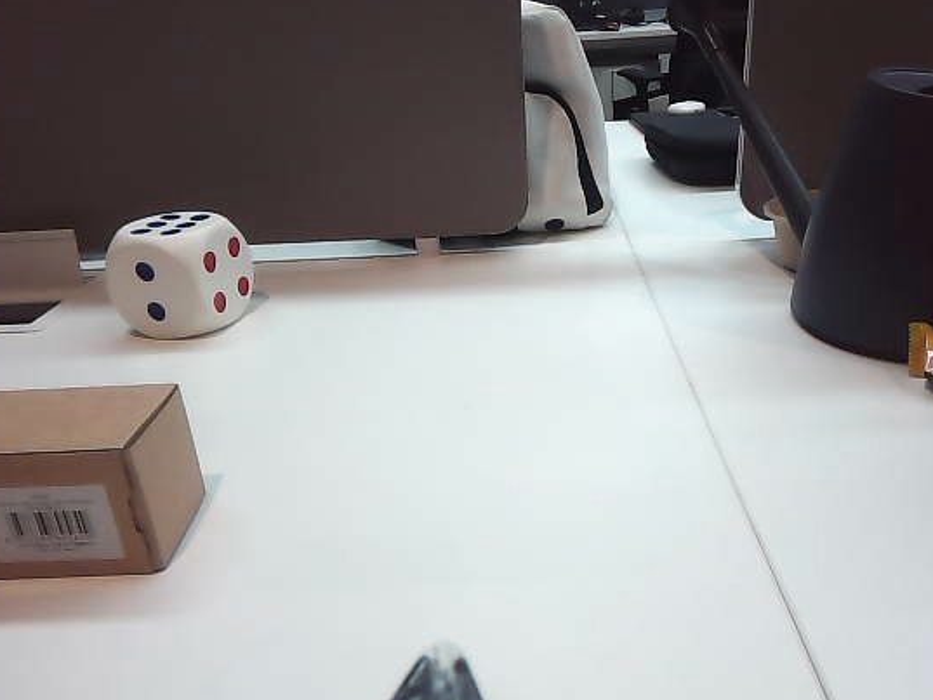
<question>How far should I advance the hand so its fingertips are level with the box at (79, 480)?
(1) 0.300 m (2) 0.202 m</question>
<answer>2</answer>
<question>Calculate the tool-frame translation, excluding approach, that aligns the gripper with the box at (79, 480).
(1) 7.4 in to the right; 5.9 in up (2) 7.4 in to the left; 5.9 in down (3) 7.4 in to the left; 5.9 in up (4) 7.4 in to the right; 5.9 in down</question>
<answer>2</answer>
